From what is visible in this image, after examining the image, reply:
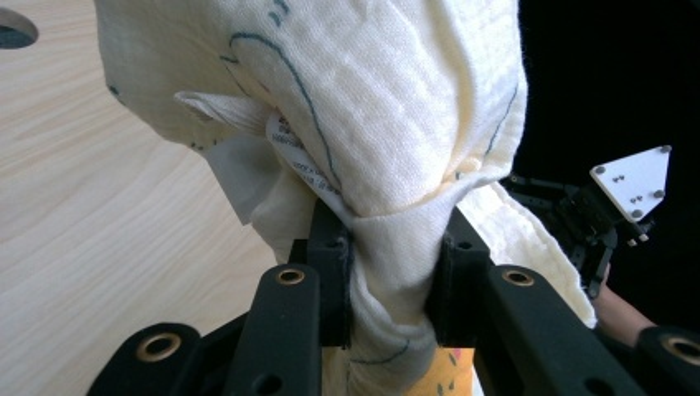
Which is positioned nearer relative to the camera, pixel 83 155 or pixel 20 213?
pixel 20 213

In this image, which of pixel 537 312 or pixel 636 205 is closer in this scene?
pixel 537 312

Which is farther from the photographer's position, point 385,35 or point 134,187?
point 134,187

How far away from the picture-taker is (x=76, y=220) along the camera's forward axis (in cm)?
23.2

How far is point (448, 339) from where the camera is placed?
82 mm

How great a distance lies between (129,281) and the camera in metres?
0.229

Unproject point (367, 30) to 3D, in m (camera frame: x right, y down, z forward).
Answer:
(0.003, -0.034, 0.072)

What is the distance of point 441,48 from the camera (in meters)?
0.076

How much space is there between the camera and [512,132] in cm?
9.1

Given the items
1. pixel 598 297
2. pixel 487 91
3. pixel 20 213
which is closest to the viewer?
pixel 487 91

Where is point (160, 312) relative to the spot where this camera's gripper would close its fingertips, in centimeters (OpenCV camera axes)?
(-13.1, 6.6, 11.5)

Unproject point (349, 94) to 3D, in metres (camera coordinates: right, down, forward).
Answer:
(0.000, -0.021, 0.073)

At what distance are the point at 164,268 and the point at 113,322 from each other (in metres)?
0.044

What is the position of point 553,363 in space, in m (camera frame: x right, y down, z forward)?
(0.029, 0.023, 0.050)

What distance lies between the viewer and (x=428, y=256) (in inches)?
3.24

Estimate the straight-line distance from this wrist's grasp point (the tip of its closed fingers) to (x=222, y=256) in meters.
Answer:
0.192

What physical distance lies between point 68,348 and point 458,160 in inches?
9.11

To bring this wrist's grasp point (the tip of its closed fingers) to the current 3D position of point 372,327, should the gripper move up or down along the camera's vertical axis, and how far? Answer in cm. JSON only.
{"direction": "down", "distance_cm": 2.2}

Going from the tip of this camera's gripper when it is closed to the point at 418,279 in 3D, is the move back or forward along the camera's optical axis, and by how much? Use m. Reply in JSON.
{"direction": "back", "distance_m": 0.030}

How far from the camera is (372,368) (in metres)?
0.088

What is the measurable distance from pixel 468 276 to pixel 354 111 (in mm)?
43

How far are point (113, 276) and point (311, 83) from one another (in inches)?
8.72

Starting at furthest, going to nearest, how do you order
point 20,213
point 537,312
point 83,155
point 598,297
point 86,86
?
point 598,297 > point 86,86 > point 83,155 > point 20,213 > point 537,312

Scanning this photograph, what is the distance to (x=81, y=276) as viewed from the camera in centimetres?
21.7

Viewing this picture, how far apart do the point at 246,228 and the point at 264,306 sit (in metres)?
0.241

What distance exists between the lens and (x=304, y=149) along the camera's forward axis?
8.3 cm

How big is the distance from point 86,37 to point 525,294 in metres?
0.400
